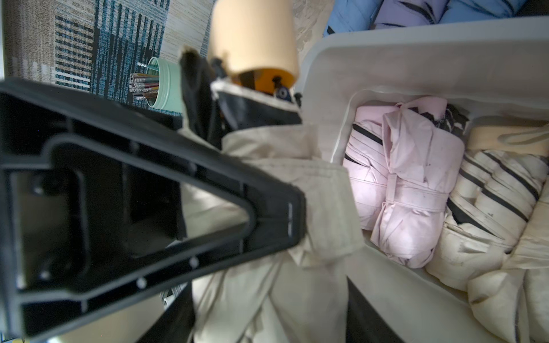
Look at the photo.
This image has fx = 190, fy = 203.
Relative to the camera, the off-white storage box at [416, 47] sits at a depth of 139 mm.
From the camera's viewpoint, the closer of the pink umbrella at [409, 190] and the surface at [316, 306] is the surface at [316, 306].
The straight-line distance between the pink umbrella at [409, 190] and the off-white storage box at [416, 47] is 129 mm.
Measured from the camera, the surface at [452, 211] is 203 mm away.
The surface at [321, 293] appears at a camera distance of 64 mm.
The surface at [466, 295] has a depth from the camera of 194 mm.
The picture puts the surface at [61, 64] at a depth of 462 mm.
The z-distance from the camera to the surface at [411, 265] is 205 mm.
